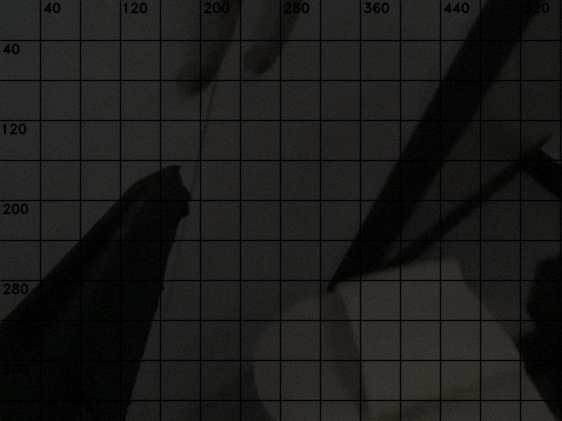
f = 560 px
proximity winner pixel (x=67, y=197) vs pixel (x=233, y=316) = pixel (x=67, y=197)
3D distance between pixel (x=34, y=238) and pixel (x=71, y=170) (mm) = 39
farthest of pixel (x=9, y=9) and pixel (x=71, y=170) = pixel (x=71, y=170)
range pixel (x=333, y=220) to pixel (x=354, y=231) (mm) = 74
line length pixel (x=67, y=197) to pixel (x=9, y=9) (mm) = 99
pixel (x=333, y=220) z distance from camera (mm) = 579
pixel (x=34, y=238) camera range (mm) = 285
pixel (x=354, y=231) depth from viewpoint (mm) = 645
